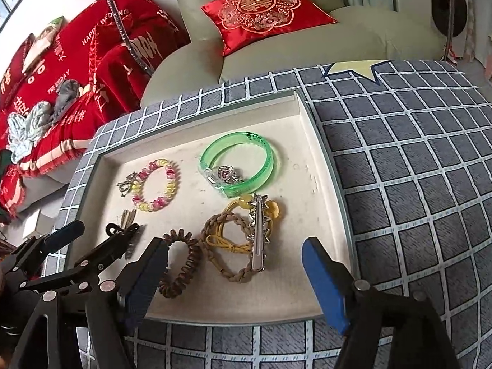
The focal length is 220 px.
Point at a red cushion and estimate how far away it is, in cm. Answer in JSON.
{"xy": [272, 6], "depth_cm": 57.5}
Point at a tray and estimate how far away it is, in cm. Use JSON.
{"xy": [302, 184], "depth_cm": 19.1}
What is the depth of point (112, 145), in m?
0.36
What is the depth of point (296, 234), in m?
0.17
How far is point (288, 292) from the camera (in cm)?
14.6
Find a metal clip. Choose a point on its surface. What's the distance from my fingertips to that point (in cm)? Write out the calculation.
Where the fingertips would meet: pixel (235, 245), depth ~ 12.9 cm
Metal clip: pixel (258, 238), depth ~ 16.1 cm
Ahead = object depth - fingertip depth = 16.1 - 12.9 = 3.2 cm
Right of the fingertips ~ 1.7 cm
Down from the fingertips ~ 0.4 cm
Distance = sqrt(ahead**2 + right**2 + down**2) = sqrt(3.2**2 + 1.7**2 + 0.4**2) = 3.6 cm
